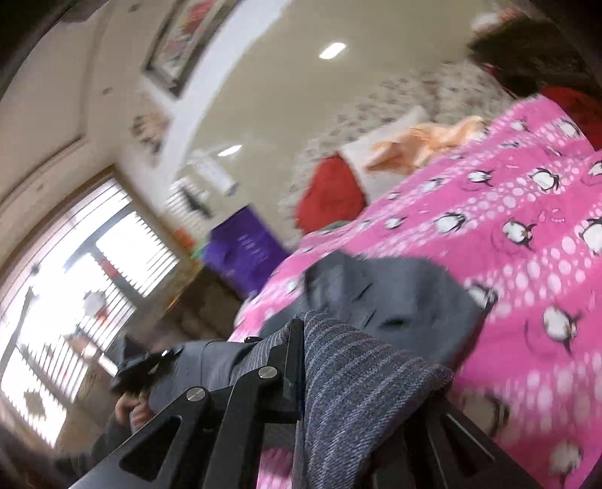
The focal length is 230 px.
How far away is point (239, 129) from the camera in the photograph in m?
1.387

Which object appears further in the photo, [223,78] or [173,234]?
[173,234]

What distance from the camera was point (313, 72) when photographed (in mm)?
967

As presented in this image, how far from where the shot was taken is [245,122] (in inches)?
52.47

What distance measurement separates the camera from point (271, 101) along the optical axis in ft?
3.849

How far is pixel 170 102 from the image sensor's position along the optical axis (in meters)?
1.371

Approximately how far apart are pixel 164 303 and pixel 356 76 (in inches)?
108.71

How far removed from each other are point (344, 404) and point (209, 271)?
2.135m

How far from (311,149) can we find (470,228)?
0.960 meters

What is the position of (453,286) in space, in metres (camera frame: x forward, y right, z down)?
(0.219, 0.168, 0.022)

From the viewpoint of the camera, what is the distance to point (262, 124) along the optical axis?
130.4 cm

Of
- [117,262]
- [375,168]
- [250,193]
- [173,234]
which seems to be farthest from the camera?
[173,234]

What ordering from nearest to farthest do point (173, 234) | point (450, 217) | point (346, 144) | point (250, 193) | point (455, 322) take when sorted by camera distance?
point (455, 322)
point (450, 217)
point (346, 144)
point (250, 193)
point (173, 234)

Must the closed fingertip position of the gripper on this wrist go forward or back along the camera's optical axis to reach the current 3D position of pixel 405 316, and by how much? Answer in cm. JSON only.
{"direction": "forward", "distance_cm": 11.7}

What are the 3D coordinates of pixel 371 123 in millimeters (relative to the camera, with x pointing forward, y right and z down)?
(800, 281, -590)

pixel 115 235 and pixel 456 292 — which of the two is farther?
pixel 115 235

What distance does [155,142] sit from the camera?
5.639 feet

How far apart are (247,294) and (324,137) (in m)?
0.793

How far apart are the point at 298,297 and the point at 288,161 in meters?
1.200

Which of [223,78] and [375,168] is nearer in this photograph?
[375,168]

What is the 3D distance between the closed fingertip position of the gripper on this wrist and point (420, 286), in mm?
188

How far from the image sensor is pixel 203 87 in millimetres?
1214

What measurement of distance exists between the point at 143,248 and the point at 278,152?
6.689 feet

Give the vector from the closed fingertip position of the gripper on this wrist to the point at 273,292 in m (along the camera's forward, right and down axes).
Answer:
(0.477, -0.079, 0.031)

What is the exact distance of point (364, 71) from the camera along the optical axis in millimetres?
861

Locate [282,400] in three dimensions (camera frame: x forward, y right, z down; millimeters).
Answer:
(73, -7, 48)

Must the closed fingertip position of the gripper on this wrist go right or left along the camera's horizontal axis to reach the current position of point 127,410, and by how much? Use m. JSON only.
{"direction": "left", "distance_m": 0.305}
